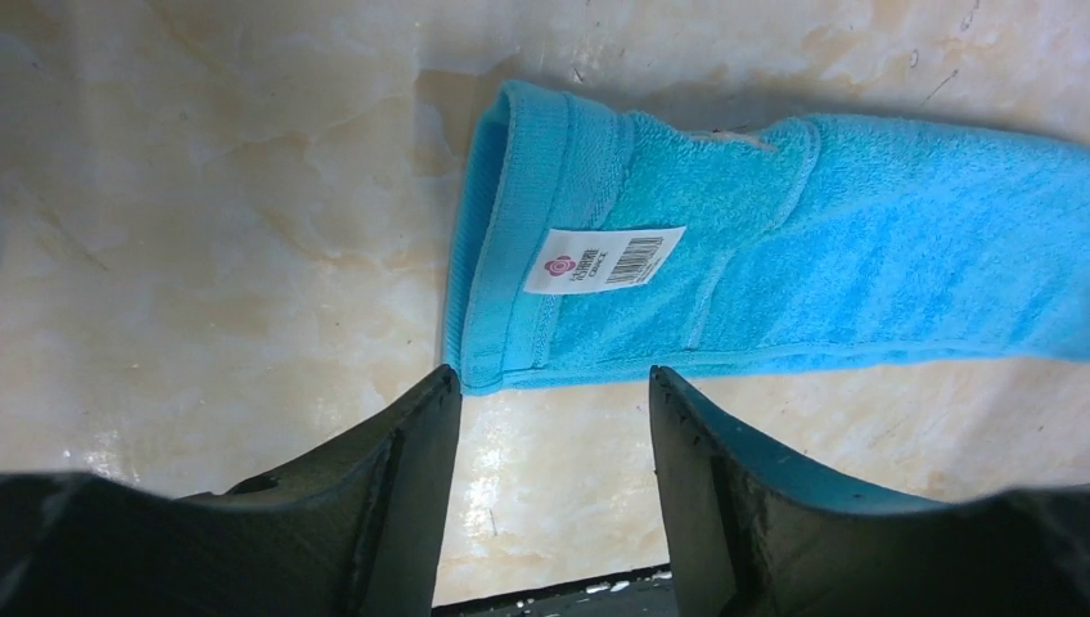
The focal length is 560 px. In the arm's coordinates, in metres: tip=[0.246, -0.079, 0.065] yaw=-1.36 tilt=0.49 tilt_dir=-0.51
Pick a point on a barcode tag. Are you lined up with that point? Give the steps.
Barcode tag: pixel (591, 262)
Spot straight below the gripper: (515, 315)
Gap right in the picture ≈ 0.022 m
Gap up in the picture ≈ 0.019 m
Picture right, in the arm's axes = (cos(yaw), sin(yaw)) = (cos(-1.36), sin(-1.36)) = (0.209, -0.978)
Picture up, in the arm's axes = (-sin(yaw), cos(yaw)) = (0.978, 0.209)
Move = gap right · picture right + gap up · picture up = 0.022 · (0.209, -0.978) + 0.019 · (0.978, 0.209) = (0.023, -0.018) m
Goal = tip + move = (0.246, -0.079) + (0.023, -0.018) = (0.269, -0.097) m
Length of the move = √(0.023² + (-0.018)²) = 0.029 m
Lined up (within 0.02 m)? 0.029 ≥ 0.02, so no
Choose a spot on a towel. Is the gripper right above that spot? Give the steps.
Towel: pixel (883, 247)
Spot straight below the gripper: (515, 315)
Gap right in the picture ≈ 0.171 m
Gap up in the picture ≈ -0.004 m
Picture right, in the arm's axes = (cos(yaw), sin(yaw)) = (cos(-1.36), sin(-1.36)) = (0.209, -0.978)
Picture up, in the arm's axes = (-sin(yaw), cos(yaw)) = (0.978, 0.209)
Move = gap right · picture right + gap up · picture up = 0.171 · (0.209, -0.978) + (-0.004) · (0.978, 0.209) = (0.032, -0.168) m
Goal = tip + move = (0.246, -0.079) + (0.032, -0.168) = (0.278, -0.247) m
Length of the move = √(0.032² + (-0.168)²) = 0.171 m
Lined up (within 0.02 m)? 0.171 ≥ 0.02, so no
